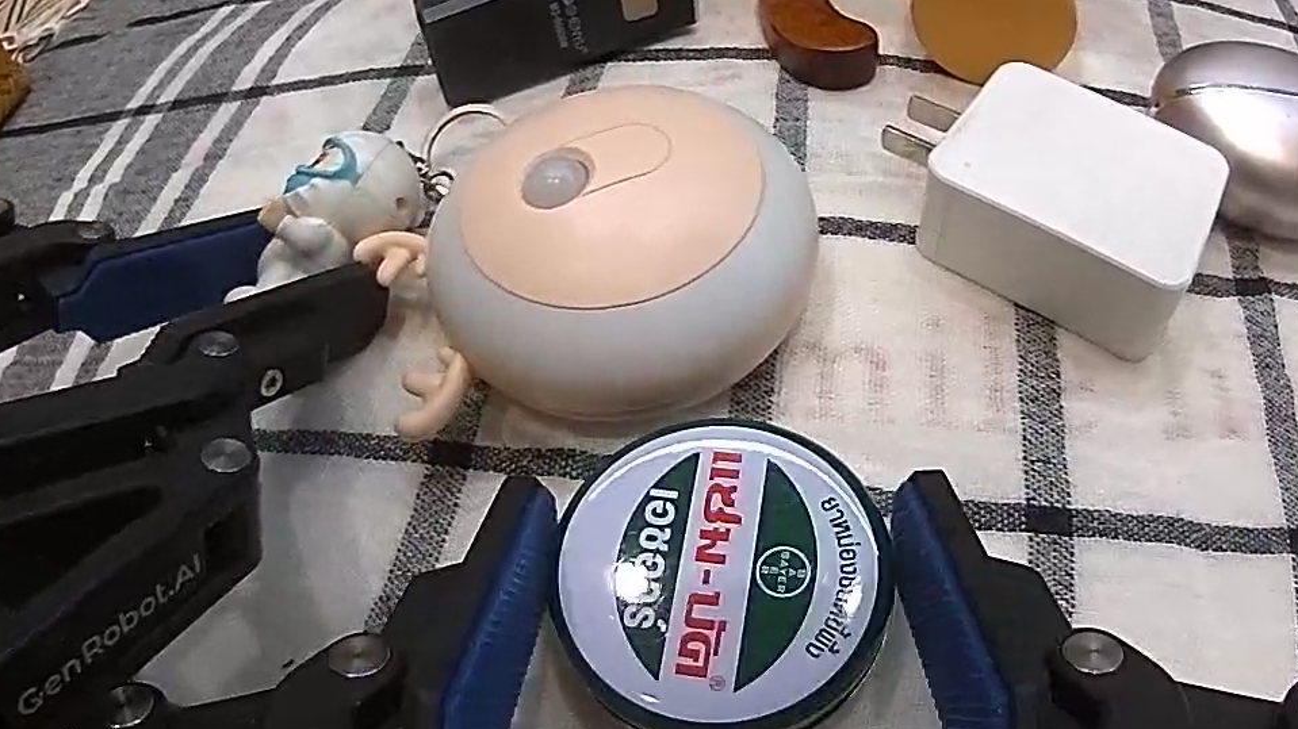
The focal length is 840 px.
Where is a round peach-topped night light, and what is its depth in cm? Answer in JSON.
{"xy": [623, 250], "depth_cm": 12.8}
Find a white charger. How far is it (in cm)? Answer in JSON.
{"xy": [1069, 203], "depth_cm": 14.0}
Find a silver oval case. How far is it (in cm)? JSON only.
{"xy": [1272, 142], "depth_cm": 14.7}
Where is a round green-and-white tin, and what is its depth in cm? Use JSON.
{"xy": [727, 602], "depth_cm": 10.3}
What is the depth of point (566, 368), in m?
0.125
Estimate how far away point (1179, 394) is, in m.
0.139
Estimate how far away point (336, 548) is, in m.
0.130
